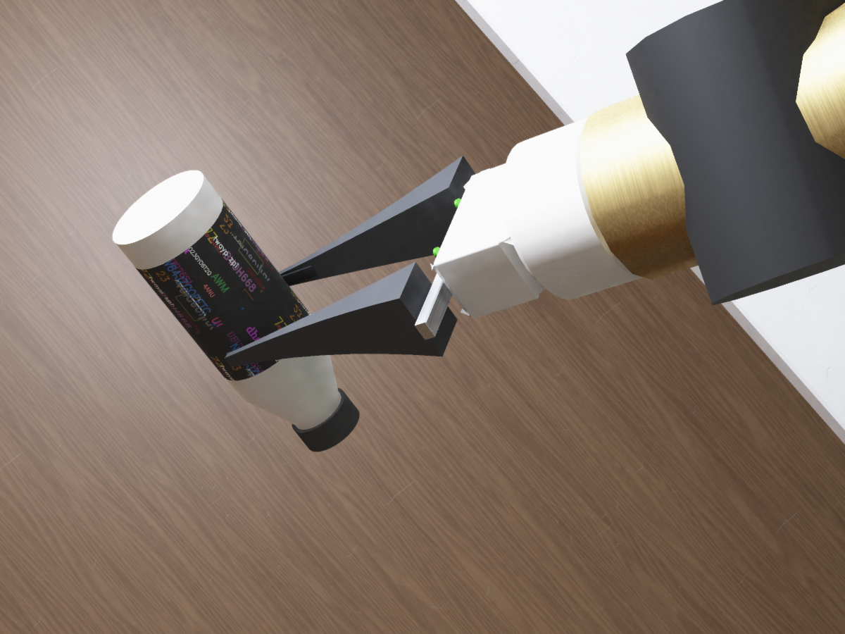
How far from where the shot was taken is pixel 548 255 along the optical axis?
0.79 m

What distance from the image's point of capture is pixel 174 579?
5.907 ft

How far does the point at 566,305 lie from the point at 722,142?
111.7 cm

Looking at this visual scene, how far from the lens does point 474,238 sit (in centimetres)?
80.7

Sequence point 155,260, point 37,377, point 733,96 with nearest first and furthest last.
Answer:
point 733,96, point 155,260, point 37,377

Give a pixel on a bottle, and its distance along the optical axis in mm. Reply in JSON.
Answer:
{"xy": [232, 302], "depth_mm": 876}

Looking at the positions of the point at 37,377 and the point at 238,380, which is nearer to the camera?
the point at 238,380

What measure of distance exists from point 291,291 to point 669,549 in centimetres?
98.7

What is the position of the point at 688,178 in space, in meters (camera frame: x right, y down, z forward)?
(0.100, -0.052, 0.741)

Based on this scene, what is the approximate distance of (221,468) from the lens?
1812mm

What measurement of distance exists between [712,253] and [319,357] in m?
0.23

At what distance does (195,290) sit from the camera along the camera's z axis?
870mm

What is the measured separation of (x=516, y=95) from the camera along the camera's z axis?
185.8 cm

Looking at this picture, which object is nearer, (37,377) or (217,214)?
(217,214)

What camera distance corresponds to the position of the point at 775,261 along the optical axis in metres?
0.72

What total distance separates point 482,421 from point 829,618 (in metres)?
0.37

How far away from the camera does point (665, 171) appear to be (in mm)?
750

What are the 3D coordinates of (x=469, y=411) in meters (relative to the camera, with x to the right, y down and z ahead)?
(0.043, 0.088, 1.826)
